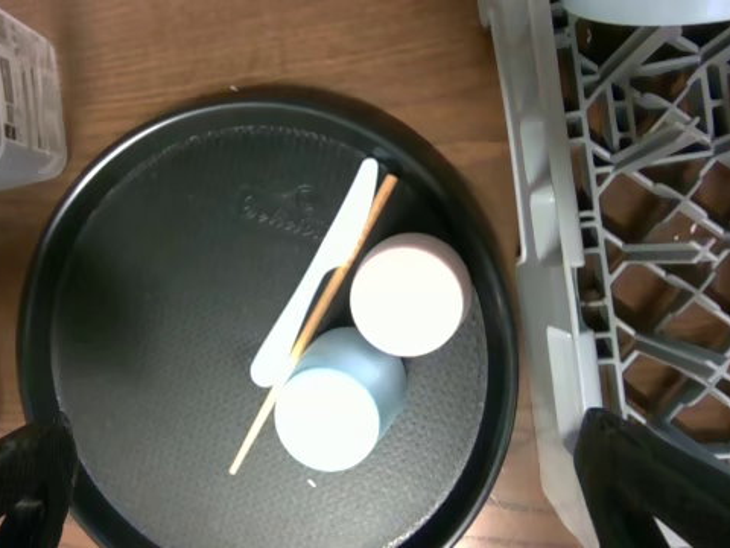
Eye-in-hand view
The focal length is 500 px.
[request] Depth of pixel (250, 25) from the viewer in centimetres? No need to be exact. Say it as you would aloud.
[reply] Thirty-five centimetres
[request] Depth of pixel (116, 54) from the viewer in centimetres? No need to be exact. Say it as you would aloud.
[reply] Thirty-six centimetres
[request] Depth of pixel (88, 320) from the viewer in centimetres? No need to be exact. Say it as you would aloud.
[reply] Thirty-seven centimetres
[request] Depth of pixel (406, 346) from the viewer in centimetres? No need to be exact. Say it as you would aloud.
[reply] Twenty-five centimetres
[request] Depth of pixel (362, 442) from the viewer in centimetres? No need to be exact. Say it as you would aloud.
[reply] Twenty-six centimetres
[request] Depth of pixel (234, 468) from the viewer in centimetres? No need to be exact. Say it as you would aloud.
[reply] Thirty-five centimetres
[request] Q: distance between pixel (250, 25) and pixel (88, 320) in centimetres? No need to be exact. Say it as you would aloud.
[reply] Twenty-five centimetres
